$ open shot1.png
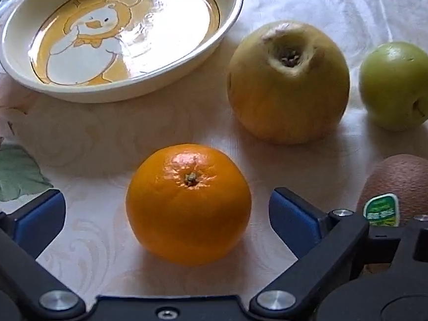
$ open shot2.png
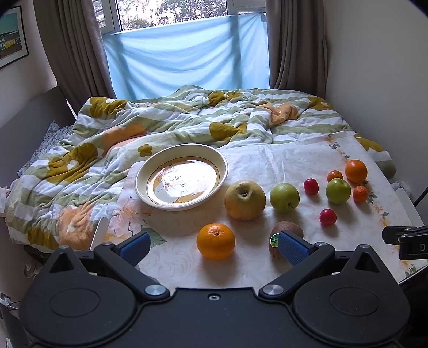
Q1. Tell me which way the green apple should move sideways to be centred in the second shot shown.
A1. Left.

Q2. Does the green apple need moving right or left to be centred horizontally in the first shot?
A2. Left.

